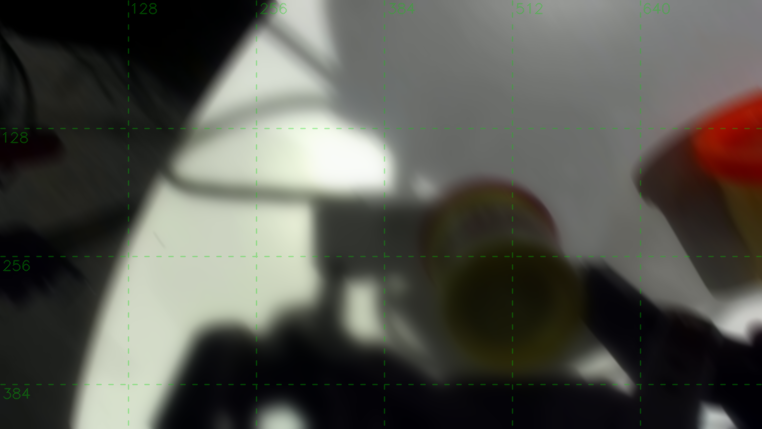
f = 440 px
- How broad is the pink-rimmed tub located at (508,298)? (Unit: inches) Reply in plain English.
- In reality, the pink-rimmed tub located at (508,298) is 1.4 in wide.
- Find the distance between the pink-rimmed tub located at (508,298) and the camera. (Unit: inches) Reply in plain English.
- Measured from the camera, the pink-rimmed tub located at (508,298) is 4.8 in away.
